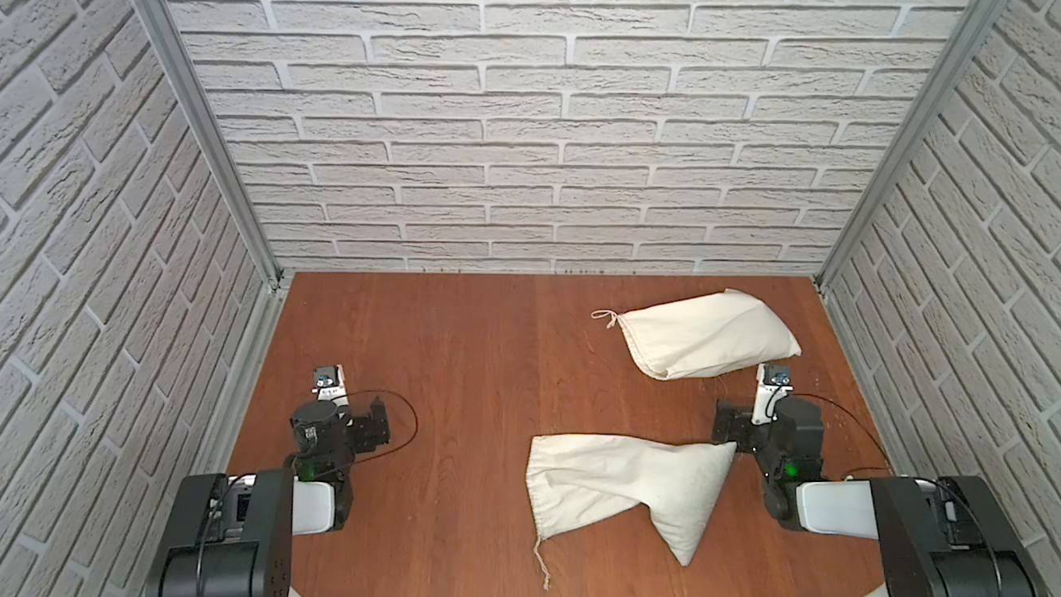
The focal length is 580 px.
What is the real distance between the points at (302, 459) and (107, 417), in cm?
27.6
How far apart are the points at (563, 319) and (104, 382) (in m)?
0.752
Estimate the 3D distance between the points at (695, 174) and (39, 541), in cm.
110.4
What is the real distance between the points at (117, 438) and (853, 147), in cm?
125.8
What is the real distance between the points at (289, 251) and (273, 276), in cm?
6.8
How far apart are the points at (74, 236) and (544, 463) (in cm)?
70.9
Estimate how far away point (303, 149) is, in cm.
104.3
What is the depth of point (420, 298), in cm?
119.4
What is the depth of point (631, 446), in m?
0.918
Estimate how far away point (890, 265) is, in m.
1.064
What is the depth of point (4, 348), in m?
0.612
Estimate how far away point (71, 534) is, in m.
0.718
